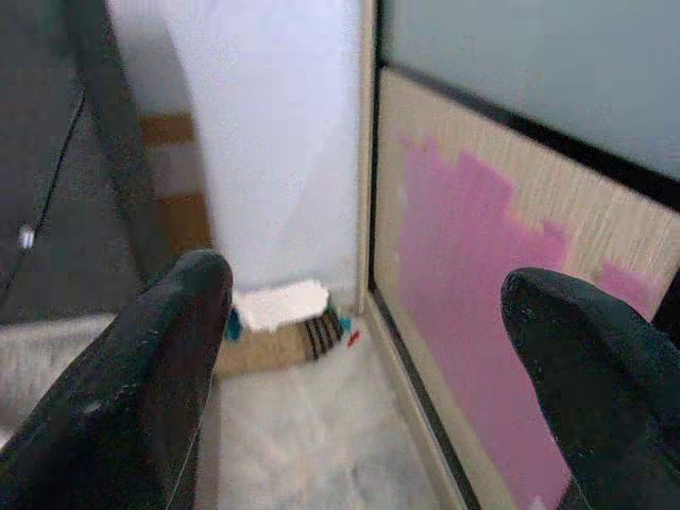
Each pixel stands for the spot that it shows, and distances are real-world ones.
| distance from pixel (38, 343) to pixel (422, 137) | 68.6 cm |
| distance from pixel (15, 203) to pixel (69, 86) | 17.7 cm |
| distance from pixel (448, 213) to pixel (358, 466) | 56.3 cm |
| pixel (69, 86) z-depth | 51.4 cm |
| pixel (448, 213) observed depth | 66.5 cm |
| pixel (38, 343) depth | 65.0 cm |
| relative depth pixel (312, 49) wrt pixel (422, 137) | 19.7 cm |
| pixel (15, 203) depth estimate | 56.6 cm |
